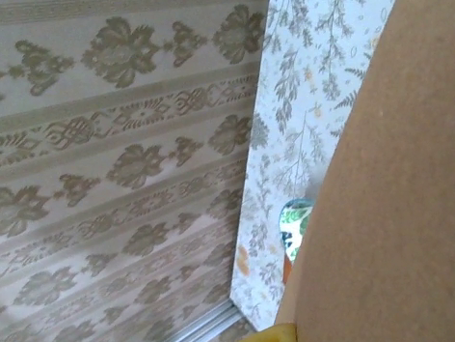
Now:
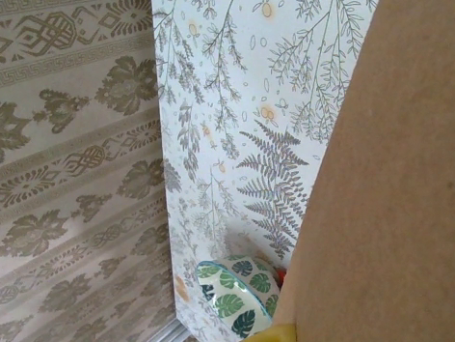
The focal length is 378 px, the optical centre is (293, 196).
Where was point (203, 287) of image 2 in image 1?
[282, 236]
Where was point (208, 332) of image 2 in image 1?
[263, 309]
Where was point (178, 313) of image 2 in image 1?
[233, 291]
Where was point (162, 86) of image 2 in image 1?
[269, 36]
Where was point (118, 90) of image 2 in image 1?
[230, 36]
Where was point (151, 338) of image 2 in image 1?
[203, 316]
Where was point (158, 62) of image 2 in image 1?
[270, 12]
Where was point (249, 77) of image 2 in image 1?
[366, 10]
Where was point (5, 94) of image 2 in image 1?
[149, 17]
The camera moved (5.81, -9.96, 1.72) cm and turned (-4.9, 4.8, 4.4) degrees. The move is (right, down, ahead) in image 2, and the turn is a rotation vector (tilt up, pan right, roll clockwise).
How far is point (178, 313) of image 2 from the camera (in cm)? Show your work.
Match in image 1: (233, 291)
Lens distortion: small
Corrected for the turn = (233, 291) rotated by (4.9, -4.8, -4.4) degrees = (208, 264)
Shift in y = 264 - 313 = -49 px
Pixels from centre = 264 - 196 = 68 px
Depth = (focal length * move down - pixels from centre * move ahead) / shift = (378 * (-9.96) - 68 * 1.72) / (-49) = (-3764.88 - 116.96) / (-49) = -3881.84 / (-49) = 79.2 cm
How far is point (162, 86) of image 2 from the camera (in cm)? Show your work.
Match in image 1: (269, 36)
Lens distortion: small
Corrected for the turn = (269, 36) rotated by (4.9, -4.8, -4.4) degrees = (221, -2)
Shift in y = -2 - 86 = -88 px
Pixels from centre = -2 - 196 = -198 px
Depth = (focal length * move down - pixels from centre * move ahead) / shift = (378 * (-9.96) - (-198) * 1.72) / (-88) = (-3764.88 - (-340.56)) / (-88) = -3424.32 / (-88) = 38.9 cm
